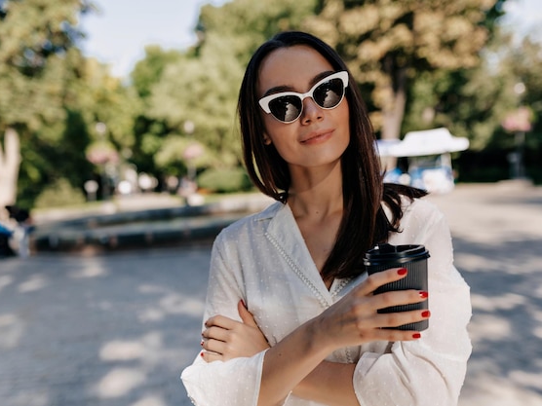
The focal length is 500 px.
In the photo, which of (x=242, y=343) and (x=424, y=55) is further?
(x=424, y=55)

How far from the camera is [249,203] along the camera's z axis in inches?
782

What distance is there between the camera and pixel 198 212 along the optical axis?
66.4 ft

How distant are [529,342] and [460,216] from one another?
1039cm

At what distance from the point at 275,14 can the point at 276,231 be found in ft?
118

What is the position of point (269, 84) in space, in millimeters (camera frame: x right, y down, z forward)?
(-4, -372, 1575)

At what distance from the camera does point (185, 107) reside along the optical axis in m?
33.0

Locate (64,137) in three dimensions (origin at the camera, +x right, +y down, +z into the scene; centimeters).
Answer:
(-1550, -491, 3809)

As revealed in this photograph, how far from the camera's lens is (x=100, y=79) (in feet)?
141

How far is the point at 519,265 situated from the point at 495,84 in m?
24.1

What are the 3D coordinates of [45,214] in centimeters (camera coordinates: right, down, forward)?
(-1288, 67, 2893)

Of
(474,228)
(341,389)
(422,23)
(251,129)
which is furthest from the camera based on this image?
(422,23)

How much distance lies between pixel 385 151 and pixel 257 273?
23.7 metres

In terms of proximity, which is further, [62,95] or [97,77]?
[97,77]

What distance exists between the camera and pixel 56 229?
14.9 metres

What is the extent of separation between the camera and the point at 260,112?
1.65 metres

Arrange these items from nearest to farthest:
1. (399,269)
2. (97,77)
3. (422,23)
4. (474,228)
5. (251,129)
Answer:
(399,269) → (251,129) → (474,228) → (422,23) → (97,77)

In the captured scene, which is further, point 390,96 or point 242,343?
point 390,96

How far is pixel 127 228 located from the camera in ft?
53.9

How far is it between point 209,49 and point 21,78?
499 inches

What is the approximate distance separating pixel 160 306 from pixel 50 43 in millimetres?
20989

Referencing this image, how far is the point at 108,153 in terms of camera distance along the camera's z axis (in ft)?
98.8

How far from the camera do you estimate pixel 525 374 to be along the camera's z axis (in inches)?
171
